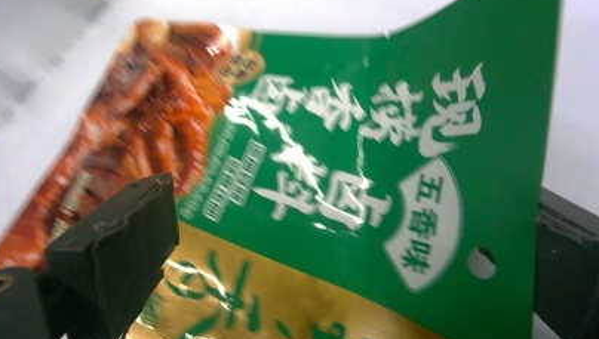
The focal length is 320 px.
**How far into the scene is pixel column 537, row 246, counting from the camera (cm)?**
7.1 cm

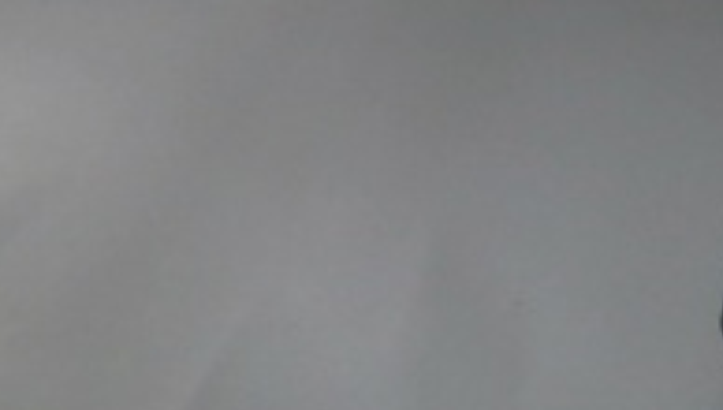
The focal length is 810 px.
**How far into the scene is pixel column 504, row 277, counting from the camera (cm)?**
16.8 cm

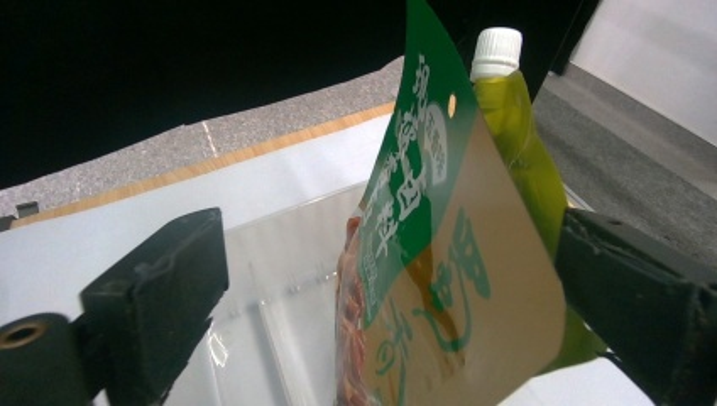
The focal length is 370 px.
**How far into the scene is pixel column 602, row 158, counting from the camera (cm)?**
133.5 cm

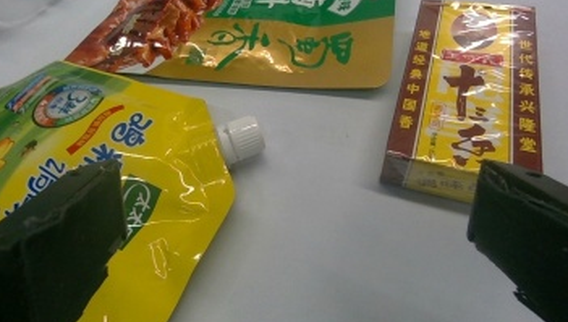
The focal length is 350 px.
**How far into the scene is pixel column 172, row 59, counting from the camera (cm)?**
23.7 cm

